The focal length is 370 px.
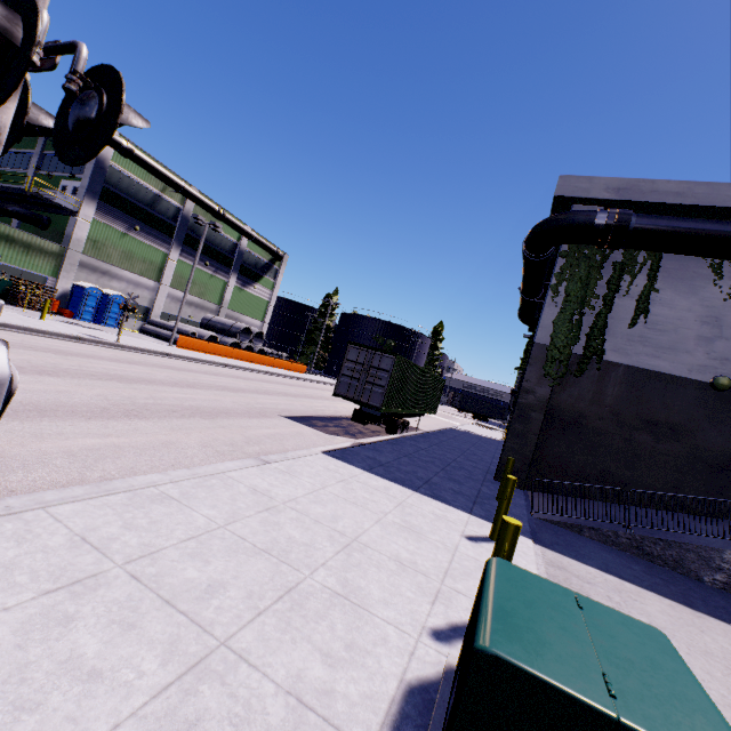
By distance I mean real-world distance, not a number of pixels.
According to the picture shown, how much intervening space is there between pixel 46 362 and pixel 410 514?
12.2 meters

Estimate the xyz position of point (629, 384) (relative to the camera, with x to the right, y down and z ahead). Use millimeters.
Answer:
(8574, 611, 11852)

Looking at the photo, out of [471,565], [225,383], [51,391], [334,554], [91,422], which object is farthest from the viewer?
[225,383]

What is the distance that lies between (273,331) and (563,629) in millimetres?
73471

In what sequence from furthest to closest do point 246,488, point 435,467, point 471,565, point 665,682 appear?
point 435,467, point 246,488, point 471,565, point 665,682

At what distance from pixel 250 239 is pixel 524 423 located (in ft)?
128

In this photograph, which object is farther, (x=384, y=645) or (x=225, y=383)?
(x=225, y=383)

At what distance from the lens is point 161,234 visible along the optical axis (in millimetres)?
34250

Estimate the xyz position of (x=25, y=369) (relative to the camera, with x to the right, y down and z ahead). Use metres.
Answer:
(-9.22, 0.11, 9.92)

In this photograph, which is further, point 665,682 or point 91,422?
point 91,422

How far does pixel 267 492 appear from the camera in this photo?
19.0 ft

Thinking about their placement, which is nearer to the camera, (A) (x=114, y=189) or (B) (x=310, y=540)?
(B) (x=310, y=540)

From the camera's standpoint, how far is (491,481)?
12.1 meters

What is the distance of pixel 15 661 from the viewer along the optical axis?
2.20 metres

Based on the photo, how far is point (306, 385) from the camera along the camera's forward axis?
3222 cm

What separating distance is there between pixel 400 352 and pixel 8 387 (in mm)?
62719

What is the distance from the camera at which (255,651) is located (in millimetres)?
2770

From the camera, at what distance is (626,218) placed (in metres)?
11.0

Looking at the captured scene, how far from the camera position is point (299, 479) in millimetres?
6863

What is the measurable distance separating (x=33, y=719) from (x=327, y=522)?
3.64 m

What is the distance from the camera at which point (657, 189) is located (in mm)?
11398

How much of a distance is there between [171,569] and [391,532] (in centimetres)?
323

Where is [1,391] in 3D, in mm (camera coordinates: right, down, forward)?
(-2549, 180, 2561)
